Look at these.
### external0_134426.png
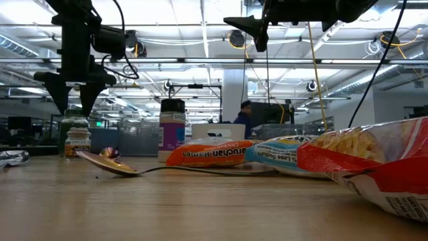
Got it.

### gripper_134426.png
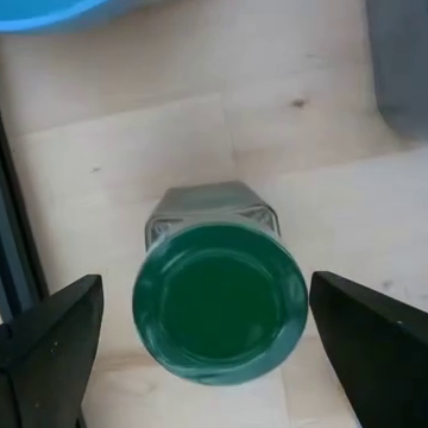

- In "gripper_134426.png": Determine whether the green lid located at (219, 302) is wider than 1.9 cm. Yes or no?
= yes
